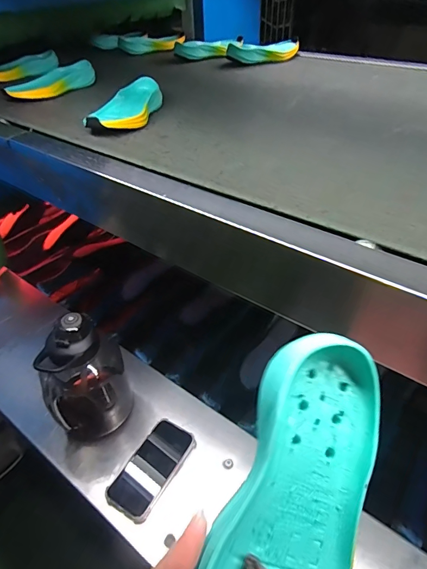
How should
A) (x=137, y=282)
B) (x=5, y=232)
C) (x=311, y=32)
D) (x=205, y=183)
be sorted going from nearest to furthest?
(x=205, y=183) → (x=137, y=282) → (x=5, y=232) → (x=311, y=32)

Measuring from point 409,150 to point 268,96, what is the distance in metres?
0.318

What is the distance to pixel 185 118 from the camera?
2.220 feet

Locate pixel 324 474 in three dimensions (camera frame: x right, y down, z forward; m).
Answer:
(0.067, 0.115, 0.234)

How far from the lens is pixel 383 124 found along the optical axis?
63.7 centimetres

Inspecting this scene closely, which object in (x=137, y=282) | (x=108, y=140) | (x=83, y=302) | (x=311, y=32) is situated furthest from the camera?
(x=311, y=32)

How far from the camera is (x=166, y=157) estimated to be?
555 mm

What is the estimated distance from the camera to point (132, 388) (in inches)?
28.76

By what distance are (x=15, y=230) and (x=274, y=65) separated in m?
0.945

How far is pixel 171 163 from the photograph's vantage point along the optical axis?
1.756 ft

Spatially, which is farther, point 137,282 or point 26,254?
point 26,254

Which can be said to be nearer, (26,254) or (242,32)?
(26,254)

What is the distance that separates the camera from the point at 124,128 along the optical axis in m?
0.619

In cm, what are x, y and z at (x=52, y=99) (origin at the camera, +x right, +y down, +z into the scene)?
(-33.5, -38.5, 80.8)

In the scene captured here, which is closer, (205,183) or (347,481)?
(347,481)

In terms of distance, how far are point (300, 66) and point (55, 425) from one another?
95.4cm

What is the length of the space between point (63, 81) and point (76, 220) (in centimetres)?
50.1

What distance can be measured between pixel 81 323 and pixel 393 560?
1.787ft

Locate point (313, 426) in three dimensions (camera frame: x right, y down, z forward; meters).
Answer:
(0.062, 0.088, 0.241)

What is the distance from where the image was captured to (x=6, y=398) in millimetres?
741

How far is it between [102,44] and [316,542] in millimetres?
1261

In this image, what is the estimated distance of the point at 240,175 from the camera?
1.652 feet

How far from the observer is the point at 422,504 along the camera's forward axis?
639 mm
